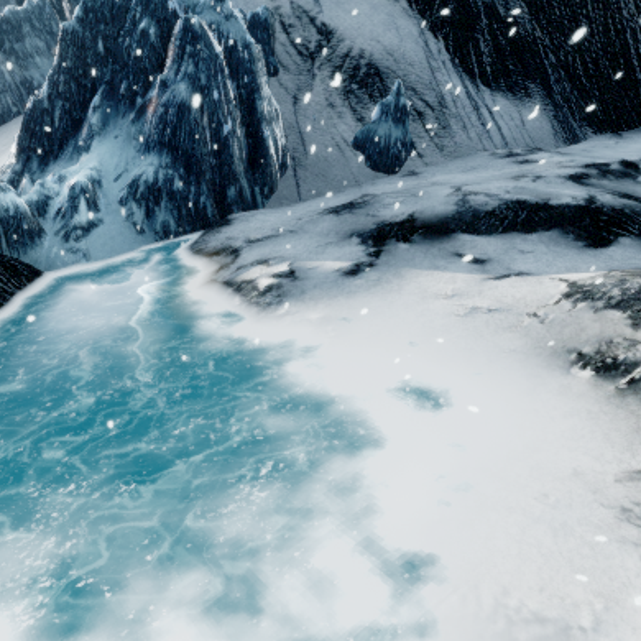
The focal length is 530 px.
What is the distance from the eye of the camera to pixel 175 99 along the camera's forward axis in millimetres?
12789

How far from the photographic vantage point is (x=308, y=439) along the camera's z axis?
177 inches

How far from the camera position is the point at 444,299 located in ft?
21.7

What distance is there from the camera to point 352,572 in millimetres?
3109

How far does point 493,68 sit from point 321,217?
9.79m

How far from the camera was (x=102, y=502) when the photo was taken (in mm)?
4024

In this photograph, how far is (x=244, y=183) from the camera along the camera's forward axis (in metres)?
13.2

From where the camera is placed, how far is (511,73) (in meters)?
16.6

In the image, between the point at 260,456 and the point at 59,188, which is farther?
the point at 59,188

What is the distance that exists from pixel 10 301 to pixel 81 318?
126 centimetres

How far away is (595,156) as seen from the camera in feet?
42.2

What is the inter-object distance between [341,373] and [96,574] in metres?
2.89

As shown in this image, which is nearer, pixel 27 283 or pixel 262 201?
pixel 27 283

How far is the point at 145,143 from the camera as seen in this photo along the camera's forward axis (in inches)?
500

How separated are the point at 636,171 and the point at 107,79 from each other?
1250 cm

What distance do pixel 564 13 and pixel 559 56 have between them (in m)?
1.44

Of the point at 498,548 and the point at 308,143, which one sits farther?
the point at 308,143

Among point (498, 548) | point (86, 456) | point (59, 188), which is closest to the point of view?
point (498, 548)

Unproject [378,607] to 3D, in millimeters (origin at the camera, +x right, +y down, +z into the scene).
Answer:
(327, 1634, 2862)

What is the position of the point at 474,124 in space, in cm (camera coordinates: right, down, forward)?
(410, -521, 1511)

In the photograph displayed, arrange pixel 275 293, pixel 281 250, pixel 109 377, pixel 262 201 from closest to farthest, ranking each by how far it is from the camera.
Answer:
pixel 109 377 → pixel 275 293 → pixel 281 250 → pixel 262 201

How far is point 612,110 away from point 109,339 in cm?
1646

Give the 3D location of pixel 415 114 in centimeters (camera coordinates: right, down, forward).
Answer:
(252, -552, 1513)
